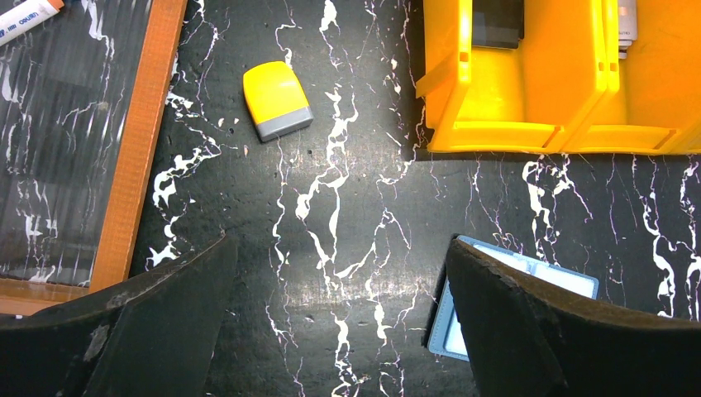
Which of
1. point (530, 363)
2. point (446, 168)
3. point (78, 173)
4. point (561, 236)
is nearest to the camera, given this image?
point (530, 363)

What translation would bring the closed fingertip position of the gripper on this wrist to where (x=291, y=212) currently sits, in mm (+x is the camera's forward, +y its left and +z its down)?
(140, 40, -9)

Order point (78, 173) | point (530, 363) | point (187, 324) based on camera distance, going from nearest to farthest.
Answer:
point (530, 363), point (187, 324), point (78, 173)

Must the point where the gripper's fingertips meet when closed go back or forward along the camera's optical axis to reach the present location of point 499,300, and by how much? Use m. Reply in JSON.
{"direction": "back", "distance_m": 0.051}

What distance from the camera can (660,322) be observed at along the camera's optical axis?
0.207 feet

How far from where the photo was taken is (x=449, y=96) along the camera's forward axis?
25.2 centimetres

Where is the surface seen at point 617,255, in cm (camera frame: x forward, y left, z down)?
(35.5, -27.6, 5.4)

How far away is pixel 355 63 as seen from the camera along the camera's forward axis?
0.304 metres

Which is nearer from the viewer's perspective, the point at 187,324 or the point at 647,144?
the point at 187,324

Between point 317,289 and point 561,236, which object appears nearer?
point 317,289

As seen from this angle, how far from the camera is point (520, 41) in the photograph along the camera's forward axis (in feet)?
1.095

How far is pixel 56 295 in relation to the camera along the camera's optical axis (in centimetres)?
23.8

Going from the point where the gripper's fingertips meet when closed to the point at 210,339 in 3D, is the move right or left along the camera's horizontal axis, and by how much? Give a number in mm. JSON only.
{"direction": "left", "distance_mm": 44}

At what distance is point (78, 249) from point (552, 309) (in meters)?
0.298

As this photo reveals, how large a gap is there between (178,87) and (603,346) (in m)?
0.297

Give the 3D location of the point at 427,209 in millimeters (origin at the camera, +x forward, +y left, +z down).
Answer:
(314, -73, 7)

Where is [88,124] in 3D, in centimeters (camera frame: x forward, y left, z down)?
(25.8, 18.7, -5.7)

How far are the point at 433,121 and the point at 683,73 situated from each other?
9.01 inches

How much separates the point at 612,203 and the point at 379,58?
274 mm

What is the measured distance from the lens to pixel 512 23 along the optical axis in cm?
32.5

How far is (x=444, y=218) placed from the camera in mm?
317

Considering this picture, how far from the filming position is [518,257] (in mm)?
326

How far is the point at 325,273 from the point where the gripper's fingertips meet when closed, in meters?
0.150

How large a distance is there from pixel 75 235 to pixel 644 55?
1.695ft

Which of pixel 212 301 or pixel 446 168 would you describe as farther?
pixel 446 168

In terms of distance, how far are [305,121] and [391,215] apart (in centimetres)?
10.6

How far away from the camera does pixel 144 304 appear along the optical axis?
82 mm
